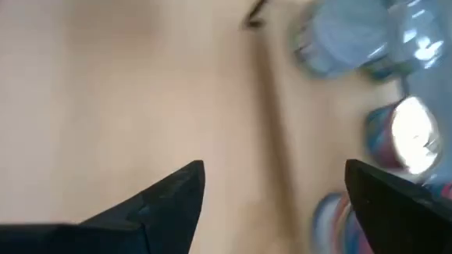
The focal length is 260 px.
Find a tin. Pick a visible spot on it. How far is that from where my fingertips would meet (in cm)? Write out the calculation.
Where the fingertips would meet: pixel (275, 177), depth ≈ 10.9 cm
Tin: pixel (403, 136), depth ≈ 28.9 cm
Forward = object depth - fingertip depth = 28.9 - 10.9 = 18.0 cm
Right of the fingertips ≈ 16.3 cm
Down from the fingertips ≈ -1.5 cm
Distance = √(forward² + right² + down²) = √(18.0² + 16.3² + (-1.5)²) = 24.3 cm
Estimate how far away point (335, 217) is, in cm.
26.7
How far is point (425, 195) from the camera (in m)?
0.072
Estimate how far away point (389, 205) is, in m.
0.078
